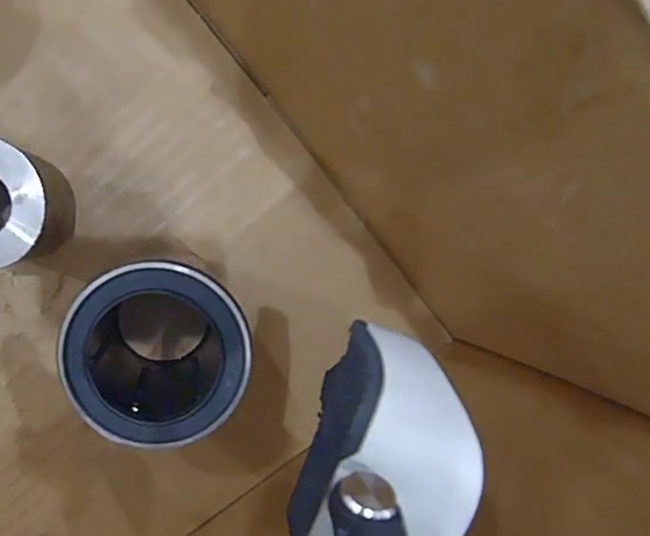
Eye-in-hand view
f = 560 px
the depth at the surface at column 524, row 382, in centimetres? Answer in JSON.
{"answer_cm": 18.2}
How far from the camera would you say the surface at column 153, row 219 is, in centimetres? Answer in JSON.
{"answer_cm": 19.7}
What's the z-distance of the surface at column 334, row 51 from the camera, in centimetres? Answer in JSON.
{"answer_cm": 14.2}
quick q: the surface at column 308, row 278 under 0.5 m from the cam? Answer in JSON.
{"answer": true}
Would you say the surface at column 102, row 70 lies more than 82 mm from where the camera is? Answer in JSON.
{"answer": true}
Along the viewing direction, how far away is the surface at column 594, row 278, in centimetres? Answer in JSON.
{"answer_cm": 12.1}
